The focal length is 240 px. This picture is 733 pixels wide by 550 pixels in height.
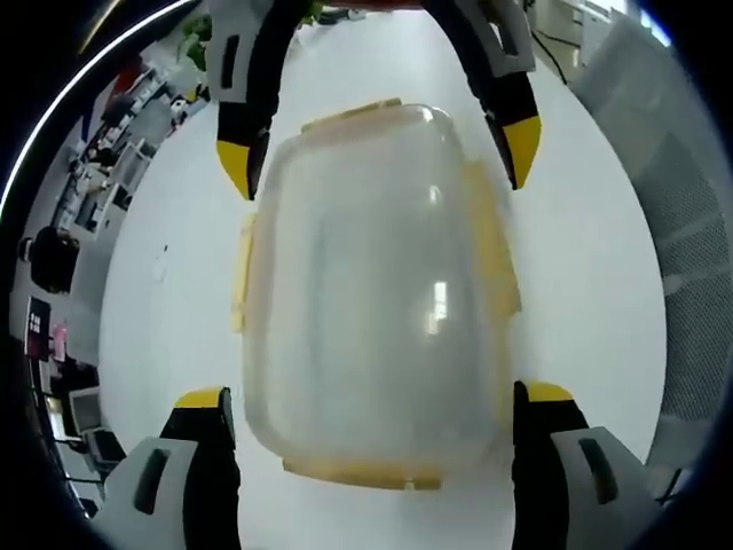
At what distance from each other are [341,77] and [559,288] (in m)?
0.373

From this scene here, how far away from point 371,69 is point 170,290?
1.366ft

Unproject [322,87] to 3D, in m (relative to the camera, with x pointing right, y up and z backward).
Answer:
(-0.074, 0.274, -0.271)

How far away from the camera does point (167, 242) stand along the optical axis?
0.281 m

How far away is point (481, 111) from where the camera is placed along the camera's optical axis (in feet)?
0.597

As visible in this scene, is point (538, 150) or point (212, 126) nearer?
point (538, 150)

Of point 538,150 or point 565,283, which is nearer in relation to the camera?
point 565,283

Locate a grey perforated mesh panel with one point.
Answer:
(688, 230)

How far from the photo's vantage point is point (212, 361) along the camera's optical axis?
188 millimetres

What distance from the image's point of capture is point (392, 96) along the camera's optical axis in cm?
22.0

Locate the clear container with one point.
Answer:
[378, 299]

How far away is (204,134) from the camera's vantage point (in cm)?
37.5

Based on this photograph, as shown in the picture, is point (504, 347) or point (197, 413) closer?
point (197, 413)

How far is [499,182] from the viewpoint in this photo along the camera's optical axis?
157mm

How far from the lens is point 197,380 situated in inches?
7.41

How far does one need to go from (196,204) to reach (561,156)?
44.3 centimetres

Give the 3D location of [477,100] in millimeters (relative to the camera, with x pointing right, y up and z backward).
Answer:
(109, 183, -188)

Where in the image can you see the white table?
(149,287)

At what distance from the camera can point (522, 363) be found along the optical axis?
0.121 metres

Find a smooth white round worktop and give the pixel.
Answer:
(596, 287)

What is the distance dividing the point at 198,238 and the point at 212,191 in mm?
73
